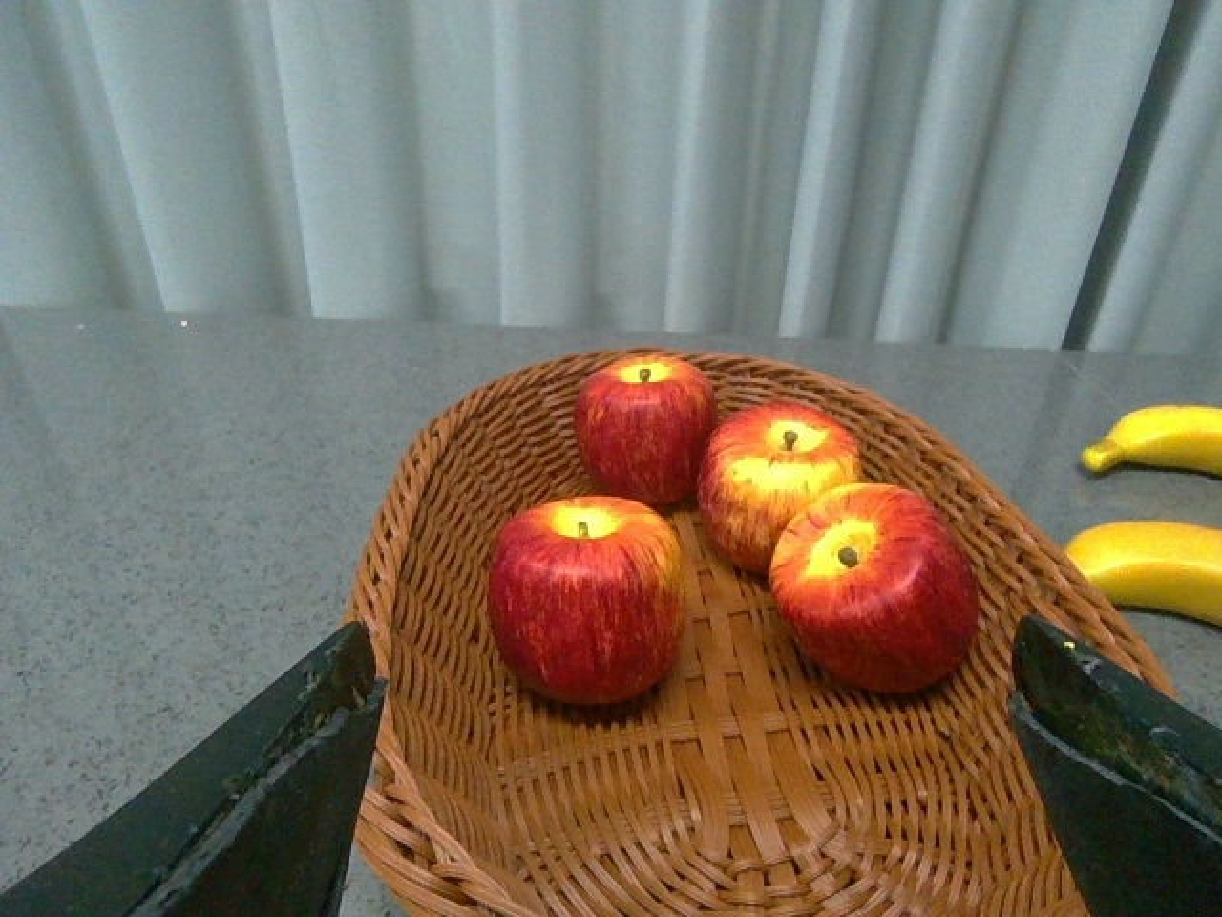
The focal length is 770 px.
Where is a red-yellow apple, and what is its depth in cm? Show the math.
Location: (778, 453)
Opposite edges: (707, 534), (826, 413)
Apparent size = sqrt((826 - 707)^2 + (534 - 413)^2) = 170 px
True size: about 7.4 cm
Distance = focal length * true size / apparent size = 770 * 7.4 / 170 = 33.5 cm
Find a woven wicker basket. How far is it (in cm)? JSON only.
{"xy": [757, 788], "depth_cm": 24.5}
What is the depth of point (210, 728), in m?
0.273
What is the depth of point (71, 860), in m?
0.061
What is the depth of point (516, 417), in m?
0.387
